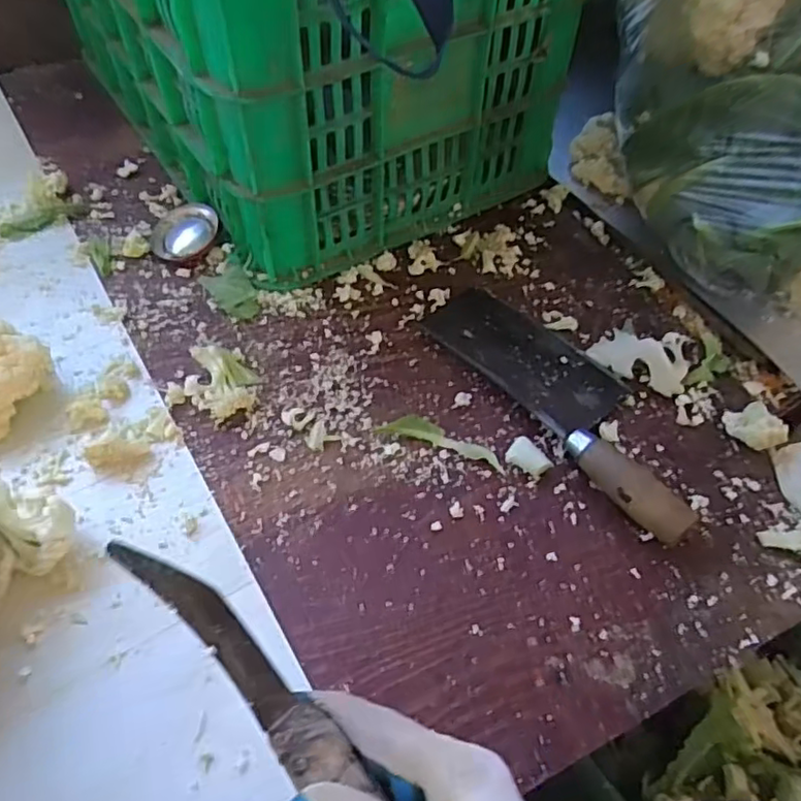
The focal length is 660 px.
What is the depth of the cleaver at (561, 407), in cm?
52.0
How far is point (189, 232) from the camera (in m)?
0.62
